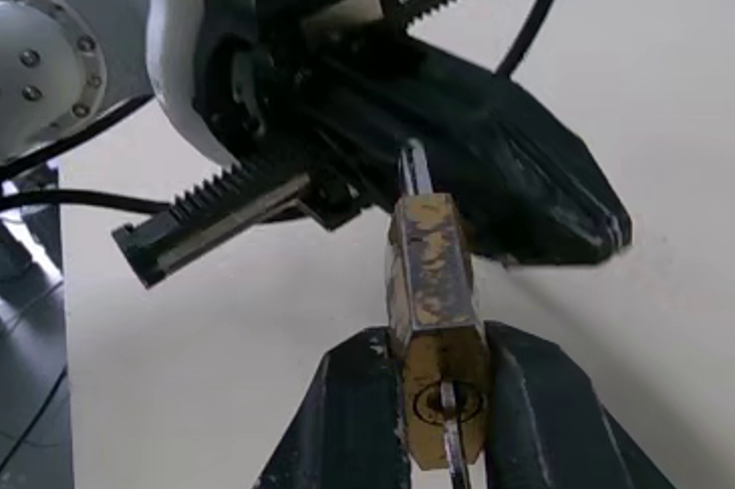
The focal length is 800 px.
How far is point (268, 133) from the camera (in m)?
0.17
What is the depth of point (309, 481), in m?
0.07
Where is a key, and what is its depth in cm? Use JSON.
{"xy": [458, 477], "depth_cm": 9.0}
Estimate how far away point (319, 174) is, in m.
0.17
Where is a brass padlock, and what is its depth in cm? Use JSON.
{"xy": [435, 327], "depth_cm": 8.7}
